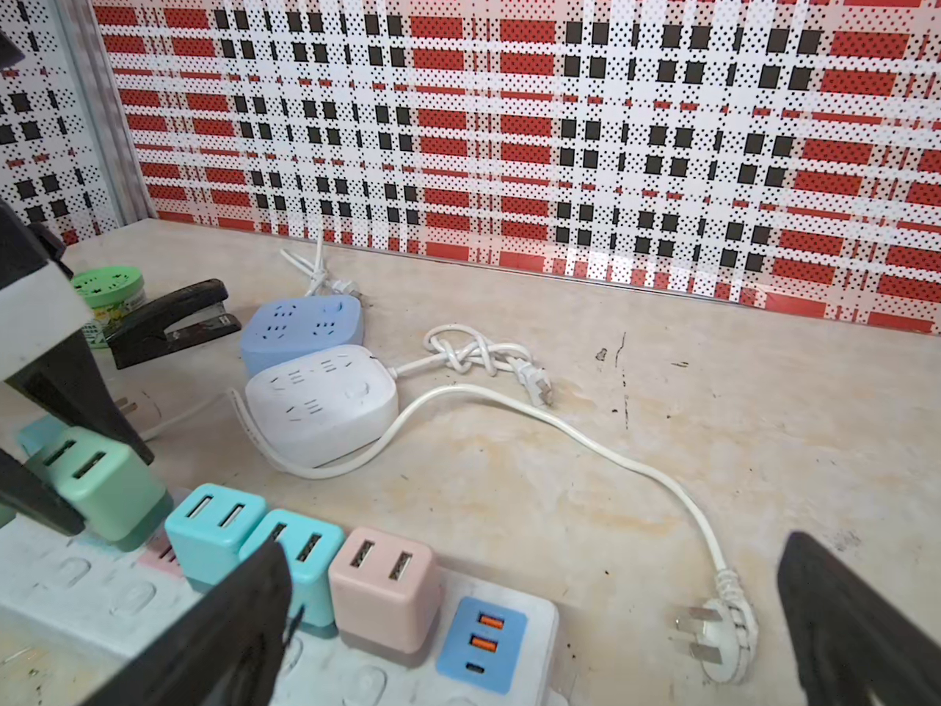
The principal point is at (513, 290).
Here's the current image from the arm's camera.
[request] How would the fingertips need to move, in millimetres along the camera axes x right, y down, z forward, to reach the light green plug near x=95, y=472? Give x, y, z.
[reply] -180, 22, 112
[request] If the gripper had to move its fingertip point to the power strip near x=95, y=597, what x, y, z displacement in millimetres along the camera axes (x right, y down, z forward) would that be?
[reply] -207, 89, 143
